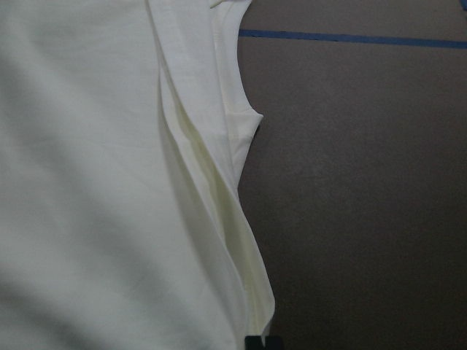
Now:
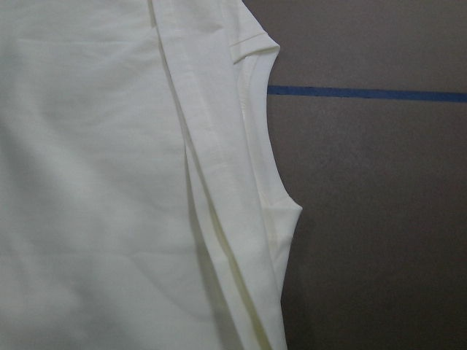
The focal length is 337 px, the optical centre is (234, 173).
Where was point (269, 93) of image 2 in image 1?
[246, 35]
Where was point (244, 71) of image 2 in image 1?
[220, 15]
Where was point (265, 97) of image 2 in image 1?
[238, 34]
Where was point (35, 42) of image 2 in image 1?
out of view
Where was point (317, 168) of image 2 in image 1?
[283, 92]
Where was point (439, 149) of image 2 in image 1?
[396, 79]
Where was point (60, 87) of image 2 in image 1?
[49, 25]
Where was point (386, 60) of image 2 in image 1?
[351, 10]
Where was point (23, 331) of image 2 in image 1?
out of view
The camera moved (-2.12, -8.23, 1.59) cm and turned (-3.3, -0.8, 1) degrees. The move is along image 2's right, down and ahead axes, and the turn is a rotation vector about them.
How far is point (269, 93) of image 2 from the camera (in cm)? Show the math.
In image 1: (246, 35)
Lens distortion: small
Corrected for the turn = (246, 35) rotated by (3.3, 0.8, -1) degrees = (248, 11)
Disparity in y = 11 - 93 = -82 px
Pixels from centre = 11 - 173 = -162 px
Depth = (focal length * move down - pixels from centre * move ahead) / disparity = (337 * (-8.23) - (-162) * 1.59) / (-82) = (-2773.51 - (-257.58)) / (-82) = -2515.93 / (-82) = 30.7 cm
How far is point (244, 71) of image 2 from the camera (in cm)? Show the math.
In image 1: (220, 15)
Lens distortion: small
Corrected for the turn = (220, 15) rotated by (3.3, 0.8, -1) degrees = (221, -9)
Disparity in y = -9 - 71 = -80 px
Pixels from centre = -9 - 173 = -182 px
Depth = (focal length * move down - pixels from centre * move ahead) / disparity = (337 * (-8.23) - (-182) * 1.59) / (-80) = (-2773.51 - (-289.38)) / (-80) = -2484.13 / (-80) = 31.1 cm
